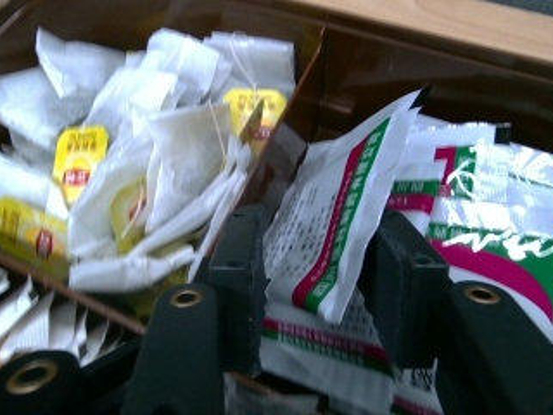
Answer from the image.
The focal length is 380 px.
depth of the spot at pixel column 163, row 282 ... 12.4 centimetres
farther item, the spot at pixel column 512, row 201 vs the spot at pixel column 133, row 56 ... the spot at pixel column 133, row 56
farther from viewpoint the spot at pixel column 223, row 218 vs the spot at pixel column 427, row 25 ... the spot at pixel column 427, row 25
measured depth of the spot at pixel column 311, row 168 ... 15.7 centimetres
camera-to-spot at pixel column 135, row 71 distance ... 15.6 centimetres
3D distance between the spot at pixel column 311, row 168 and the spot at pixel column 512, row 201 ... 7.3 centimetres
